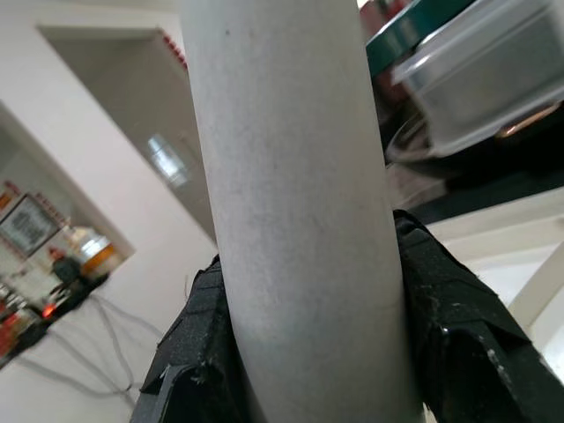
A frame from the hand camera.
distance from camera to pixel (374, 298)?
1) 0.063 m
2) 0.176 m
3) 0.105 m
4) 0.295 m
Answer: 1
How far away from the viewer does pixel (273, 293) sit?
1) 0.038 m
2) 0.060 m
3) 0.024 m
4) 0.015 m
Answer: 2
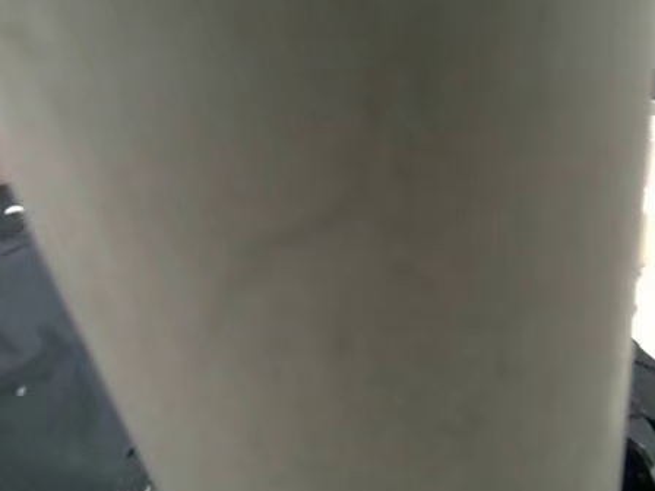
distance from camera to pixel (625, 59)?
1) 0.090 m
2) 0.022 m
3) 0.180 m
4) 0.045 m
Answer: 4
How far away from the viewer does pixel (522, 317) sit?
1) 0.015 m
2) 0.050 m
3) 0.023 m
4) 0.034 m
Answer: 2
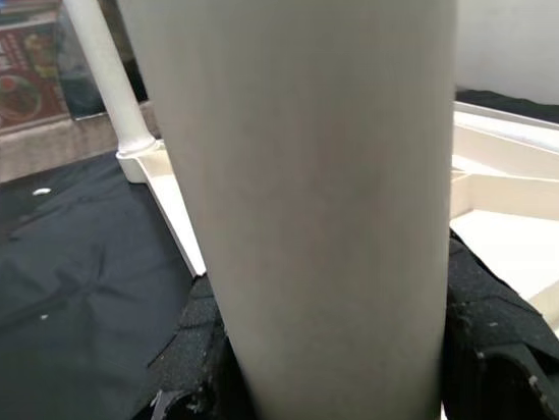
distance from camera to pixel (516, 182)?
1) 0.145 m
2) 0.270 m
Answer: 2
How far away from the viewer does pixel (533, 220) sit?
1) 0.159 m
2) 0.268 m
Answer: 2
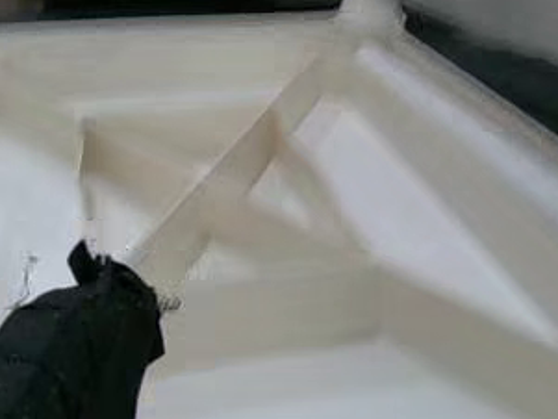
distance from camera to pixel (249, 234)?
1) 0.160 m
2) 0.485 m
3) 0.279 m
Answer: 3
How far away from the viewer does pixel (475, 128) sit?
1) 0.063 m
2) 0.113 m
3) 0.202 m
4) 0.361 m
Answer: 4
